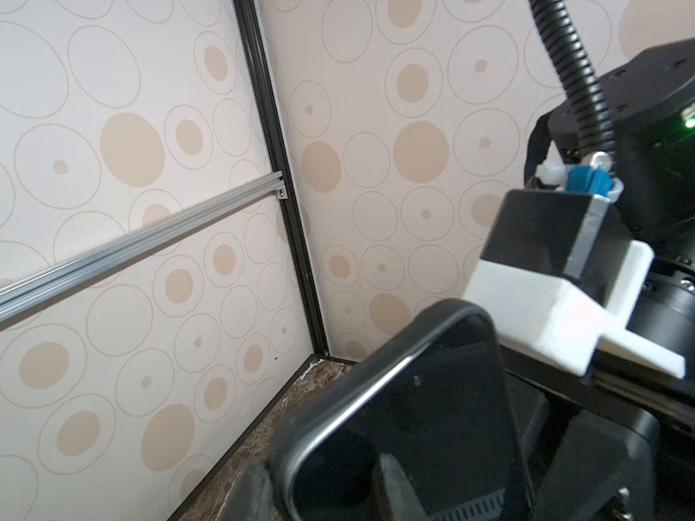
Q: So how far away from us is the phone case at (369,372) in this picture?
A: approx. 94 mm
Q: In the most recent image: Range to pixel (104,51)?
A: approx. 528 mm
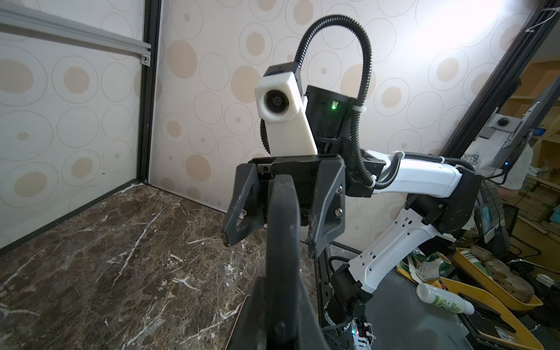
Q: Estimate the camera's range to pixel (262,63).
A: approx. 620 mm
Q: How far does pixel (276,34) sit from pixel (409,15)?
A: approx. 369 mm
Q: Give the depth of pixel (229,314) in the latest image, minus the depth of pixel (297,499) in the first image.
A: 367 mm
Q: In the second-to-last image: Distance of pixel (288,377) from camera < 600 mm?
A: no
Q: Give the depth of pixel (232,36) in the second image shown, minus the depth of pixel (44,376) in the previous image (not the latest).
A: 132 mm
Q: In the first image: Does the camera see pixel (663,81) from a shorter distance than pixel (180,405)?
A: yes
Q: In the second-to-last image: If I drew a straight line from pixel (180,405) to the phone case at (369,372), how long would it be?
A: approx. 681 mm
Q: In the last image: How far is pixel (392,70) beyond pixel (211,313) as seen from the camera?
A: approx. 150 mm
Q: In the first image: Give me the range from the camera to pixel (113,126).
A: approx. 542 mm
